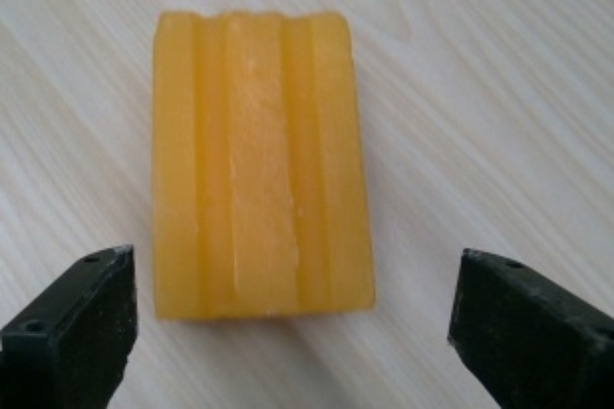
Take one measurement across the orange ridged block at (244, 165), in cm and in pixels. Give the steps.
True size ≈ 6.8 cm
Opposite edges: (151, 167), (362, 163)
Size in the image = √((362 − 151)² + (167 − 163)²) = 211 px
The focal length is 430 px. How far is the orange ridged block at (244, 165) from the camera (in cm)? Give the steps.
Depth = focal length × true size ÷ size in the image = 430 × 6.8 ÷ 211 = 13.9 cm
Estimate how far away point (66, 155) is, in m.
0.169
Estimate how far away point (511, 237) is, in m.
0.171
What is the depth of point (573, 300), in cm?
7.1
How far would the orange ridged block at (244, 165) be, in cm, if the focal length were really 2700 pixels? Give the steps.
Depth = focal length × true size ÷ size in the image = 2700 × 6.8 ÷ 211 = 87.0 cm
